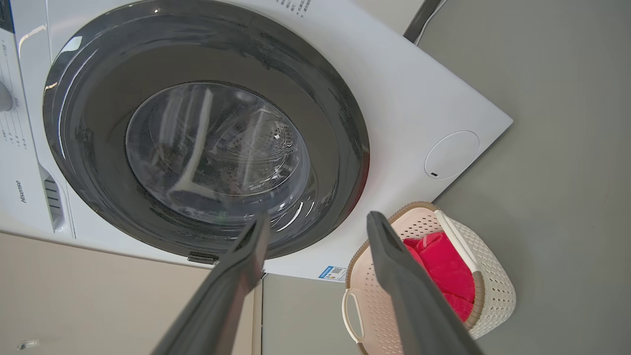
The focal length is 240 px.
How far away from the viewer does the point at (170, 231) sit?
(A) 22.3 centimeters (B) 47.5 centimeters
(B)
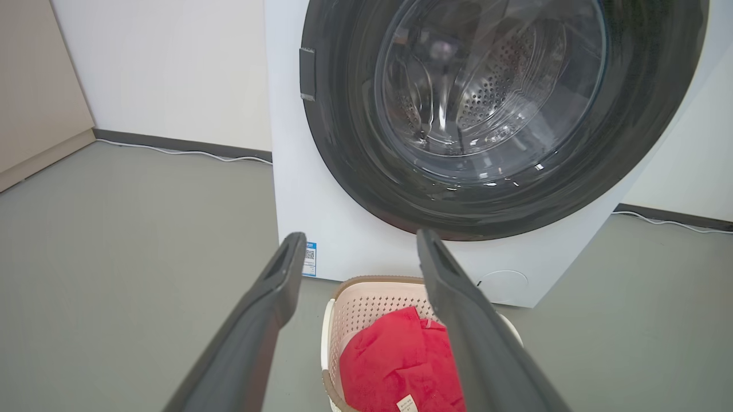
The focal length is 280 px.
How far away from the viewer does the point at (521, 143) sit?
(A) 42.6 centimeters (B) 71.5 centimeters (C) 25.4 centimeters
(A)
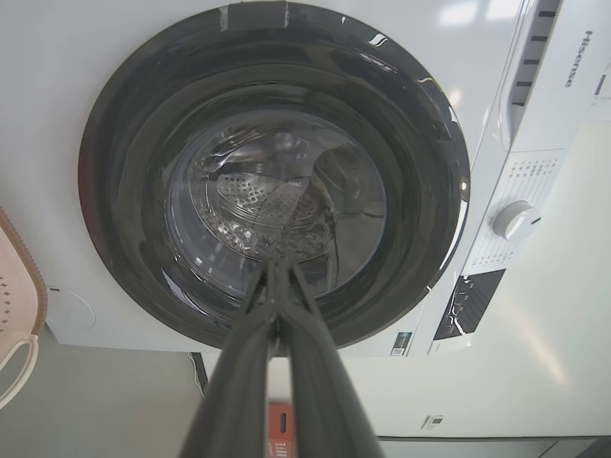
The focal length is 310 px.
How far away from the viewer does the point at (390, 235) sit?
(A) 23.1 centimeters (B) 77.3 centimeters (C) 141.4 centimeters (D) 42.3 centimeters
(D)
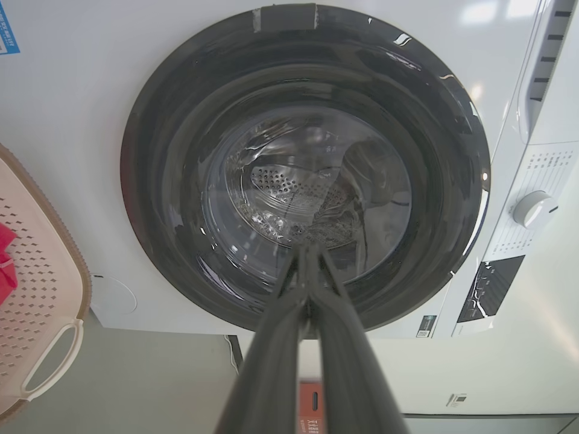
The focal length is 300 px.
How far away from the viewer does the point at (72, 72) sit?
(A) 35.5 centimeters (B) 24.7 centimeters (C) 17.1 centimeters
(A)
